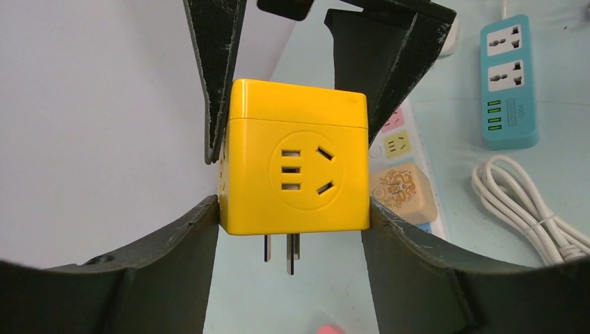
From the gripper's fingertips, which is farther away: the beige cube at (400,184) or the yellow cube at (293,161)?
The beige cube
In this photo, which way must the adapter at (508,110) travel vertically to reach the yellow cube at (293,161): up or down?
Down
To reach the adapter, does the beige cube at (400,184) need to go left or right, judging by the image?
Right
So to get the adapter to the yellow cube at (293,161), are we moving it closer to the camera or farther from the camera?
Closer
